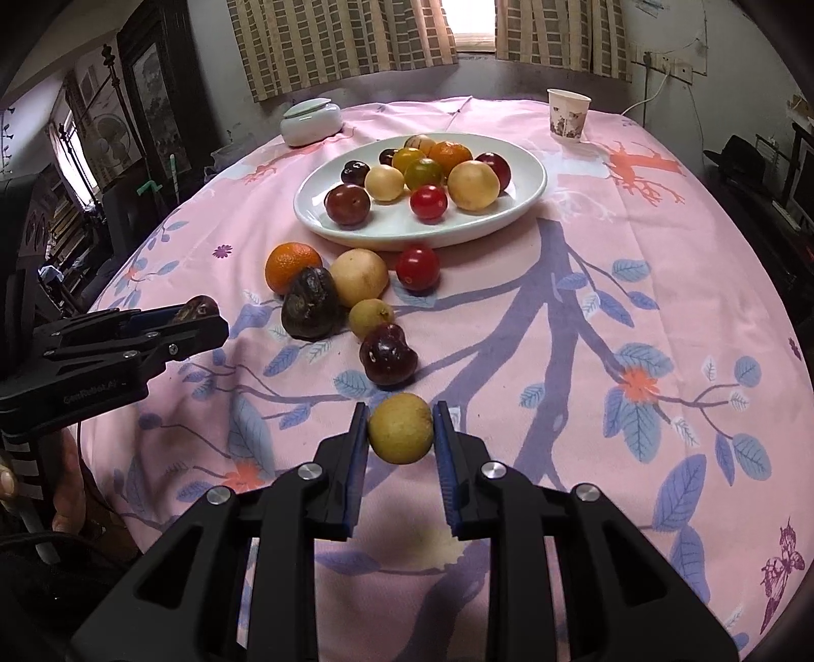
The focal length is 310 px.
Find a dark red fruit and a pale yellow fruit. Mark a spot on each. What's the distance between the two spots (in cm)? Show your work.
Dark red fruit: at (388, 359), depth ≈ 16.2 cm
Pale yellow fruit: at (400, 426), depth ≈ 10.5 cm
Difference across the image ≈ 2.0 cm
Depth difference = 16.2 − 10.5 = 5.7 cm
Straight-line distance = √(difference across the image² + depth difference²) = √(2.0² + 5.7²) = 6.0 cm
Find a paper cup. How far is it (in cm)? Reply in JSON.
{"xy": [569, 106], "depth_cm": 33.0}
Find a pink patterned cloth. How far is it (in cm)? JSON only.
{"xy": [614, 341], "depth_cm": 16.4}
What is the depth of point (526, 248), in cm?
22.9
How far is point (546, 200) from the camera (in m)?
0.270
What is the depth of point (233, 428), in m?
0.168
